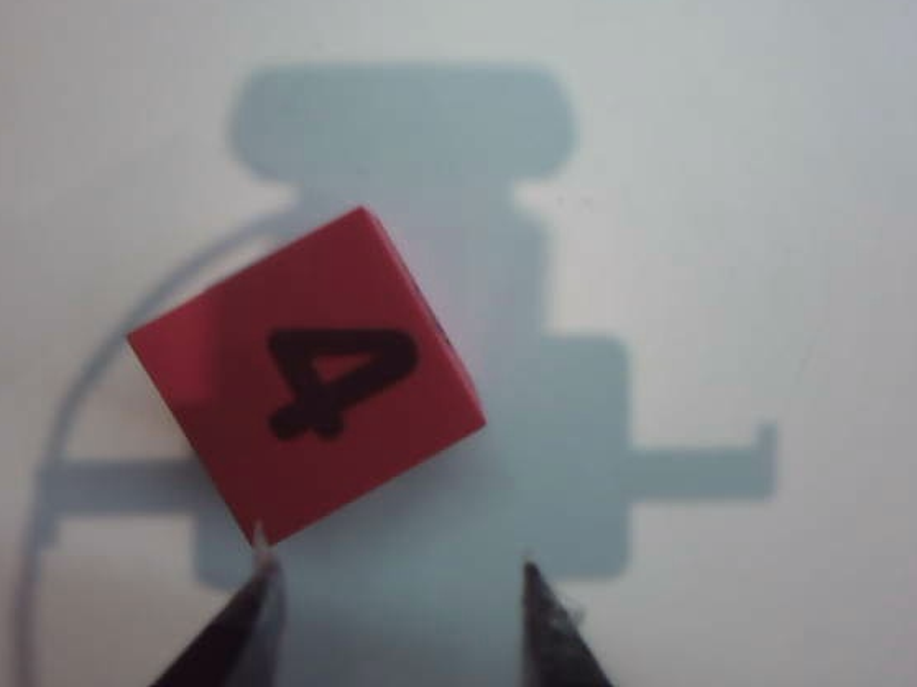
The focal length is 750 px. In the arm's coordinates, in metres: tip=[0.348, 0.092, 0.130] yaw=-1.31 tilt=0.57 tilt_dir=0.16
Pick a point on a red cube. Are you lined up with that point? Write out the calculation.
Red cube: pixel (309, 375)
Spot straight below the gripper: (412, 483)
Gap right in the picture ≈ -0.020 m
Gap up in the picture ≈ 0.021 m
Picture right, in the arm's axes = (cos(yaw), sin(yaw)) = (cos(-1.31), sin(-1.31)) = (0.258, -0.966)
Picture up, in the arm's axes = (-sin(yaw), cos(yaw)) = (0.966, 0.258)
Move = gap right · picture right + gap up · picture up = -0.020 · (0.258, -0.966) + 0.021 · (0.966, 0.258) = (0.015, 0.025) m
Target = tip + move = (0.348, 0.092) + (0.015, 0.025) = (0.363, 0.117) m
Distance to move = √(0.015² + 0.025²) = 0.029 m
Lined up (within 0.02 m)? 0.029 ≥ 0.02, so no
